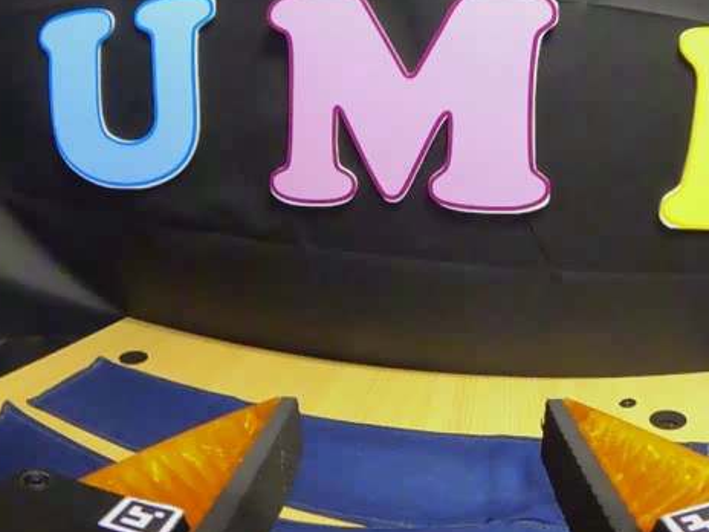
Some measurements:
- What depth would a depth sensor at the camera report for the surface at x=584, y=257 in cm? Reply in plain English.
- Roughly 59.0 cm from the viewpoint.
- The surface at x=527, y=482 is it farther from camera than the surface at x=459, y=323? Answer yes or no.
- No.
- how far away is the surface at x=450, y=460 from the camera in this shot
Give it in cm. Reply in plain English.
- The depth is 54.4 cm.
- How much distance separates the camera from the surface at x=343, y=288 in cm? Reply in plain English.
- Estimated at 69.0 cm.
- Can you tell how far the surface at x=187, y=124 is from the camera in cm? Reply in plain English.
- 60.6 cm or so.
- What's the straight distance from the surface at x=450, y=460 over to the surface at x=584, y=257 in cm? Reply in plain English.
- About 34.0 cm apart.
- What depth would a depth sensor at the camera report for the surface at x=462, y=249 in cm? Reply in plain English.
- The camera is 61.8 cm from the surface at x=462, y=249.
